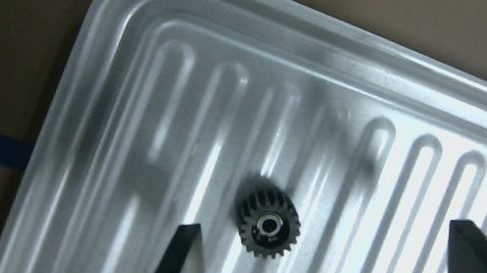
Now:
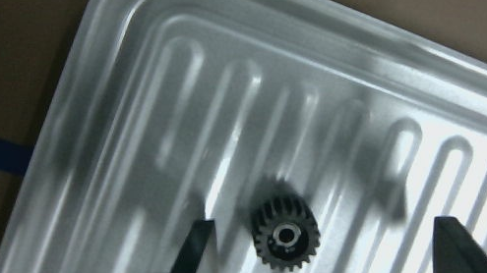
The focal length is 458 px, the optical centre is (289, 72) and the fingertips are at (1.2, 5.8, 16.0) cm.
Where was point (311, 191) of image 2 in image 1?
[293, 185]
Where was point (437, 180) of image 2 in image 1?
[409, 175]
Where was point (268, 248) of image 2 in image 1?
[252, 237]
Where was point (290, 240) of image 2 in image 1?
[273, 230]
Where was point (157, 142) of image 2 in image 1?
[150, 138]
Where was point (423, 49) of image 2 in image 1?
[397, 54]
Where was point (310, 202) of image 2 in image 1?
[291, 195]
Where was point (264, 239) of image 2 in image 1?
[248, 228]
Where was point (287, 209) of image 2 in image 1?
[270, 201]
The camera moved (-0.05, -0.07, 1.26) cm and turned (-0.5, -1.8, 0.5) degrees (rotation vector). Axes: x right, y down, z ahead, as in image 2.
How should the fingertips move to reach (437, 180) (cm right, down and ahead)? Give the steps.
Match in image 1: (409, 175)
Lens distortion: small
Without the rotation = (409, 175) rotated by (0.5, 1.8, -0.5) degrees = (425, 171)
Shift in x = 425 - 437 = -12 px
Pixels from centre = 425 - 289 = 136 px
Depth = (focal length * move right - pixels from centre * move ahead) / shift = (458 * (-0.05) - 136 * 1.26) / (-12) = (-22.9 - 171.36) / (-12) = -194.26 / (-12) = 16.2 cm
Right of the camera = (x - centre x) * depth / focal length = (437 - 289) * 16.2 / 458 = 5.2 cm
Down from the camera = (y - centre y) * depth / focal length = (180 - 72) * 16.2 / 458 = 3.8 cm
Offset = (right, down, depth) - fingertips = (5.2, 3.8, 16.2) - (1.2, 5.8, 16.0) = (4.0, -2.0, 0.2) cm
Between the fingers? no
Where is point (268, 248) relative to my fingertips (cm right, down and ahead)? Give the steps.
Match in image 1: (252, 237)
Lens distortion: small
Without the rotation = (252, 237) rotated by (0.5, 1.8, -0.5) degrees = (268, 232)
Shift in y = 232 - 248 = -16 px
Pixels from centre = 232 - 72 = 160 px
Depth = (focal length * move down - pixels from centre * move ahead) / shift = (458 * (-0.07) - 160 * 1.26) / (-16) = (-32.06 - 201.6) / (-16) = -233.66 / (-16) = 14.6 cm
Right of the camera = (x - centre x) * depth / focal length = (268 - 289) * 14.6 / 458 = -0.7 cm
Down from the camera = (y - centre y) * depth / focal length = (248 - 72) * 14.6 / 458 = 5.6 cm
Offset = (right, down, depth) - fingertips = (-0.7, 5.6, 14.6) - (1.2, 5.8, 16.0) = (-1.9, -0.2, -1.4) cm
Between the fingers? yes
